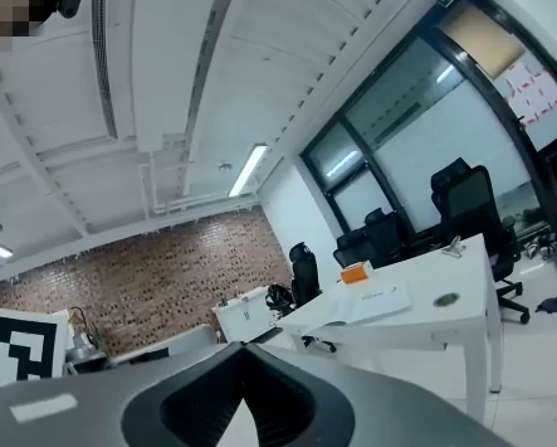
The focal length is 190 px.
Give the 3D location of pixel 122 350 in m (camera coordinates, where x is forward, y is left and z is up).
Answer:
(1.781, 2.212, -1.808)

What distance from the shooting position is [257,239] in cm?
374.2

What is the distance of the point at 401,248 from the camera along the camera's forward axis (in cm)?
204.5

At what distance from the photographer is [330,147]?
117.10 inches

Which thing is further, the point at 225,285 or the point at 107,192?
the point at 225,285

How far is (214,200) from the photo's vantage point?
3.555 meters

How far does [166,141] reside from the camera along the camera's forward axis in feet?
6.529

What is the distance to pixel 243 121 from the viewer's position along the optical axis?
2.395m

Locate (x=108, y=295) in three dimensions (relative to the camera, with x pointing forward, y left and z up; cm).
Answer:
(201.3, 252.6, -102.5)

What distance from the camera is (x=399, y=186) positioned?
91.72 inches

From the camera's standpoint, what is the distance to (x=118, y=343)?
5.906 ft

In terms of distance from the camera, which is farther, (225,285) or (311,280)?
(225,285)

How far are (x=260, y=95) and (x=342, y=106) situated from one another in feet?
3.989

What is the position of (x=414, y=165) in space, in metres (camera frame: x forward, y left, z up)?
(2.126, -1.665, 0.731)

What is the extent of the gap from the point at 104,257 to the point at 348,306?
132.60 inches

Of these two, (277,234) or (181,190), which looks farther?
(277,234)

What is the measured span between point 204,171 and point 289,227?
181.6 cm

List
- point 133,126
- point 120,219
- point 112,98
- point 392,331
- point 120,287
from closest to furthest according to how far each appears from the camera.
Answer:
1. point 392,331
2. point 112,98
3. point 133,126
4. point 120,287
5. point 120,219

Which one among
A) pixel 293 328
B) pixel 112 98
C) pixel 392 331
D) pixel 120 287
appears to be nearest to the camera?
pixel 392 331

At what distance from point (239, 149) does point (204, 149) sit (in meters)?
0.591

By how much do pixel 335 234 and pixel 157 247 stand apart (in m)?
2.865

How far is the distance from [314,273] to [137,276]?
8.559 ft

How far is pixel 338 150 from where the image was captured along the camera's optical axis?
2.871 meters
